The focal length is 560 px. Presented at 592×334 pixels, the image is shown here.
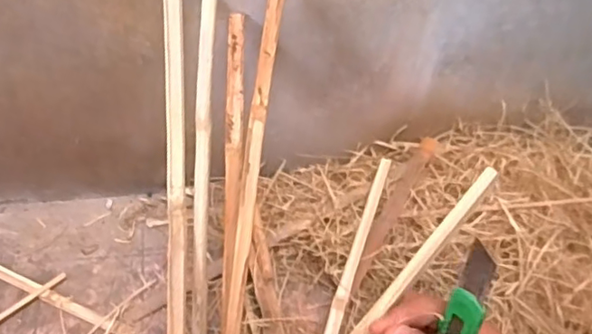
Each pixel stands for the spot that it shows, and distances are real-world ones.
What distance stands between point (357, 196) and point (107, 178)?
0.52m

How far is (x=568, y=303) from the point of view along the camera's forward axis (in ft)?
3.39

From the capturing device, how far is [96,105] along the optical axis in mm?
984

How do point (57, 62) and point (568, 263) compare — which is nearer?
point (57, 62)

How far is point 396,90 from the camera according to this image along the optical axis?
3.626 ft

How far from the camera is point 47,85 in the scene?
91.8cm

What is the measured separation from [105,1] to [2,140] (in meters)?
0.38

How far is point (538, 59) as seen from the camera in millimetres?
1094

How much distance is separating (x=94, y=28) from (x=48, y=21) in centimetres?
7.2

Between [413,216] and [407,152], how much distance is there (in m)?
0.17

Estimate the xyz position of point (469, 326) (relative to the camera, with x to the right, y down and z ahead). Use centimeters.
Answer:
(10.1, 9.5, 36.4)

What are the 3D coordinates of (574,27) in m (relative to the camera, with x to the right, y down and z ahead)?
(0.467, -0.242, 1.051)

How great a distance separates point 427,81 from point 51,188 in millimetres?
793

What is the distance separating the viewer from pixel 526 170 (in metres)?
1.08

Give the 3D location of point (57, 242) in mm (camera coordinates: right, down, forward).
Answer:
(-502, 157, 1120)

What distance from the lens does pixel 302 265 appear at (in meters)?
1.12

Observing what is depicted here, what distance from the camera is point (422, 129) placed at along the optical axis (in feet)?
3.89

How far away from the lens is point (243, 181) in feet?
2.84

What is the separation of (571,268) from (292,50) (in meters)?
0.60
